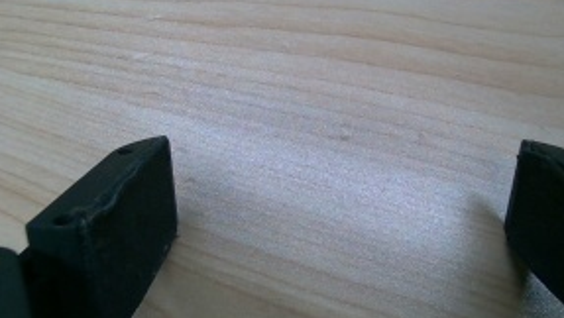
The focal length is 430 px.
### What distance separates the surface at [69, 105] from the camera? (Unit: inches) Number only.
4.7

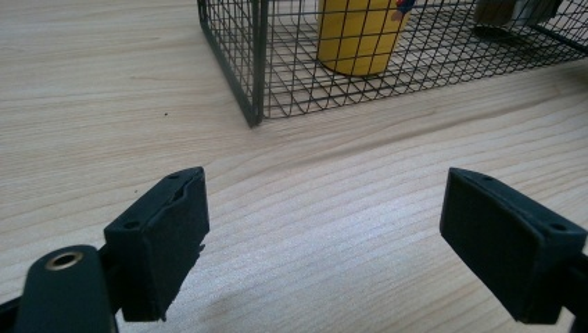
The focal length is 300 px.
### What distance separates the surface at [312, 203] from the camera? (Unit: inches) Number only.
5.9

